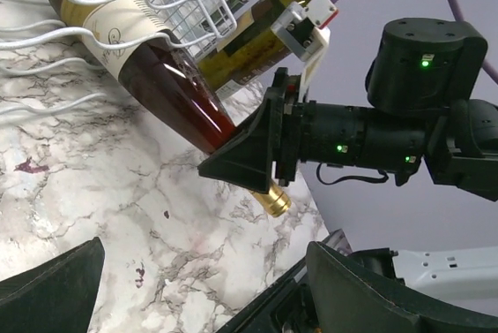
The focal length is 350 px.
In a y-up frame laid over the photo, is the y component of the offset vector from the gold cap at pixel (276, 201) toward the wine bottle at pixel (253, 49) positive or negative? positive
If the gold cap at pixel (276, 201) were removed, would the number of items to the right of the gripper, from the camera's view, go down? yes
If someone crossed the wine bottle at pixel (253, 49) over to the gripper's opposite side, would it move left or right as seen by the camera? left
